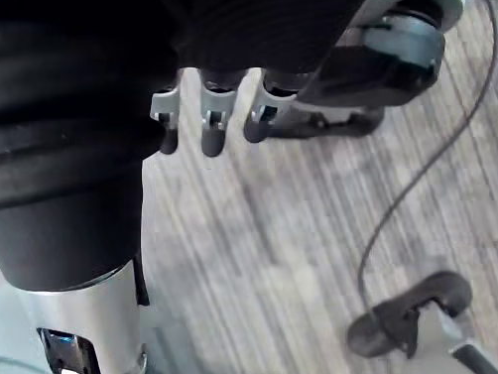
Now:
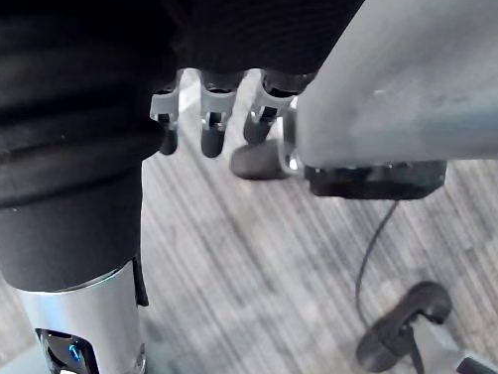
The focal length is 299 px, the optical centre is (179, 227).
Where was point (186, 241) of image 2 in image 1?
[189, 199]
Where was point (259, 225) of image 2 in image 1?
[270, 189]
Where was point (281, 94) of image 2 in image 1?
on the gripper
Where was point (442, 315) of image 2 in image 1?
[459, 308]
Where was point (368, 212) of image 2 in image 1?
[392, 185]
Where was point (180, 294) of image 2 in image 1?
[175, 255]
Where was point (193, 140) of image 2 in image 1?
hidden
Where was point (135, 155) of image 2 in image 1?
on the gripper
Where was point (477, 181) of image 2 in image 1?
out of view
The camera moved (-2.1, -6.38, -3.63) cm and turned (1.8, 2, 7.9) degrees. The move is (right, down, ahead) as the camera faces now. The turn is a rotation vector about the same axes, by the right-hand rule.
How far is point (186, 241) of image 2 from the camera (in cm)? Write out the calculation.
Same point in image 1: (189, 199)
Lens distortion: small
Corrected for the turn = (189, 199) rotated by (-1.8, -2, -7.9) degrees = (175, 208)
Shift in y = 208 - 241 = -33 px
Pixels from centre = 208 - 227 = -19 px
Depth = (focal length * move down - pixels from centre * move ahead) / shift = (299 * (-6.38) - (-19) * (-3.63)) / (-33) = (-1907.62 - 68.97) / (-33) = -1976.59 / (-33) = 59.9 cm
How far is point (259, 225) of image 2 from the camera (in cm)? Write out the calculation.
Same point in image 1: (270, 189)
Lens distortion: small
Corrected for the turn = (270, 189) rotated by (-1.8, -2, -7.9) degrees = (253, 188)
Shift in y = 188 - 225 = -37 px
Pixels from centre = 188 - 227 = -39 px
Depth = (focal length * move down - pixels from centre * move ahead) / shift = (299 * (-6.38) - (-39) * (-3.63)) / (-37) = (-1907.62 - 141.57) / (-37) = -2049.19 / (-37) = 55.4 cm
